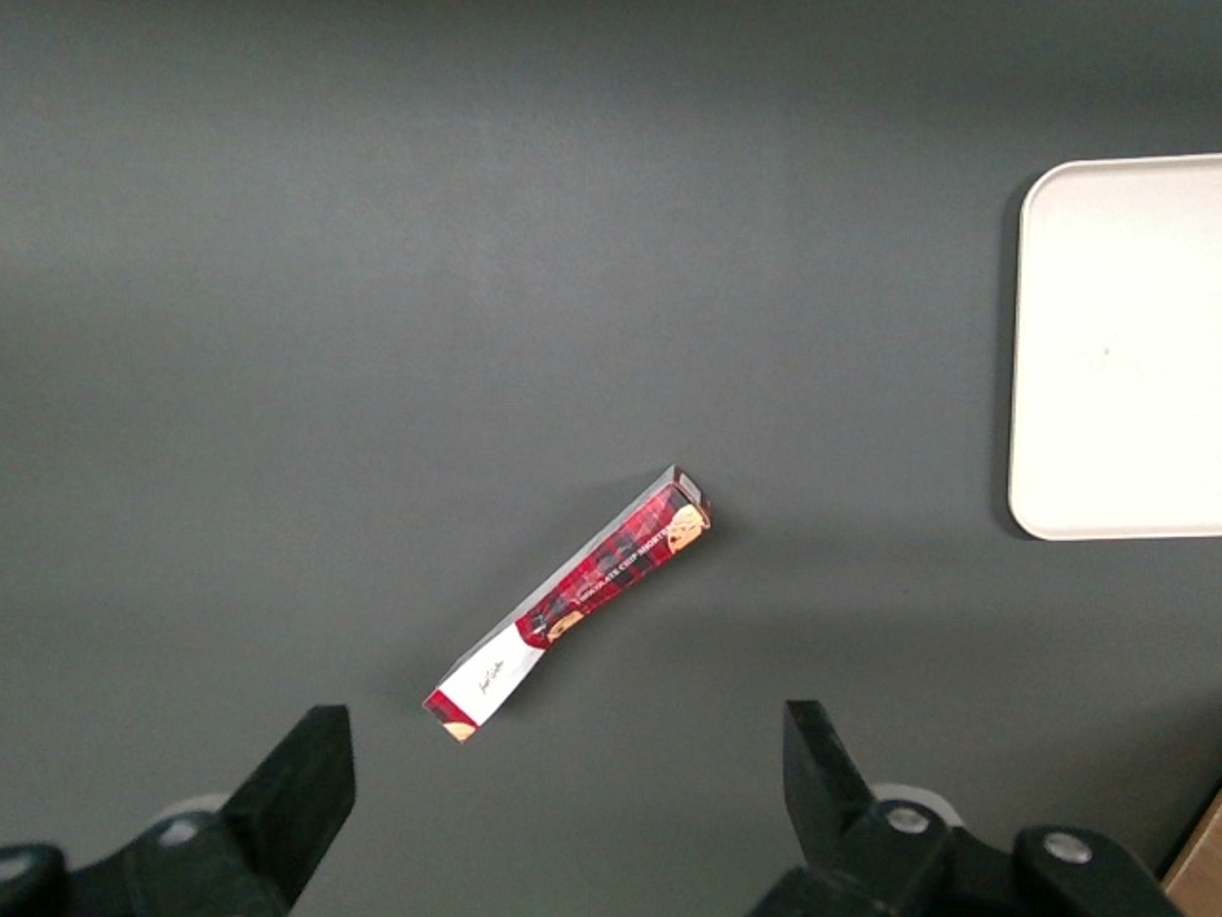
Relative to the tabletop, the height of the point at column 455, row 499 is 0.0 cm.
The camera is 55.4 cm above the tabletop.
